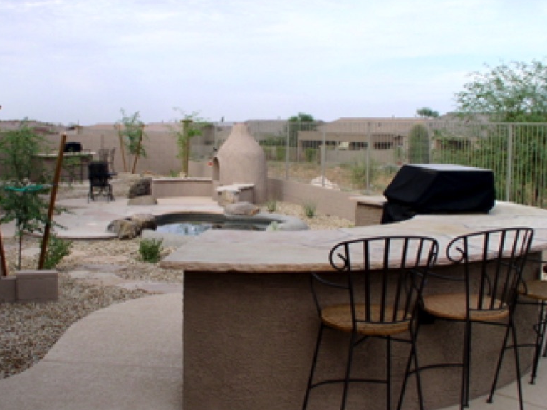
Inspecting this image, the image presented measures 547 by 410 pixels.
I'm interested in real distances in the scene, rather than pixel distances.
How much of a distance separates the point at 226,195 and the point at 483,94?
6.37 metres

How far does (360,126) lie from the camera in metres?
15.7

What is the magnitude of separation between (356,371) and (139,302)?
350cm

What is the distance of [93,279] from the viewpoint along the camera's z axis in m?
8.36

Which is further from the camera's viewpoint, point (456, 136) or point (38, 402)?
point (456, 136)

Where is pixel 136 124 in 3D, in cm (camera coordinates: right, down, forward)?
(-538, -315, 2714)

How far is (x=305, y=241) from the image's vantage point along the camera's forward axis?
4.46 metres

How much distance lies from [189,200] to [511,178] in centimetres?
980

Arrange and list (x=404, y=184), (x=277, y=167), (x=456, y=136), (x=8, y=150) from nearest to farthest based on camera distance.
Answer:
(x=404, y=184) < (x=8, y=150) < (x=456, y=136) < (x=277, y=167)

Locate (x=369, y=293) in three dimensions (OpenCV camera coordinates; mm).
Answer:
(502, 467, 3728)

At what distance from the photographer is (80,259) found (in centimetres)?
980

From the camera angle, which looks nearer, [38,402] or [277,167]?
[38,402]

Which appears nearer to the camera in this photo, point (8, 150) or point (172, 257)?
point (172, 257)

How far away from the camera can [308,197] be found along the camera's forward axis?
1810cm

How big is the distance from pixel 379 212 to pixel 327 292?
5.05 metres

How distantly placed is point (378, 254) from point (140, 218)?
9.33 m

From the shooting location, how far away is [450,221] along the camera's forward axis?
18.2ft

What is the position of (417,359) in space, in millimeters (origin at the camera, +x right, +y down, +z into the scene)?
(809, 873, 4033)

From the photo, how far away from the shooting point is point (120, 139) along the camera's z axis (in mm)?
26798

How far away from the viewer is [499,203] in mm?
7051

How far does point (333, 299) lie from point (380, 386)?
620 millimetres

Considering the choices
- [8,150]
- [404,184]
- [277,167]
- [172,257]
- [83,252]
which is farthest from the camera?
[277,167]

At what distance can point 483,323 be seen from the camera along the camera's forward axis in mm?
4331
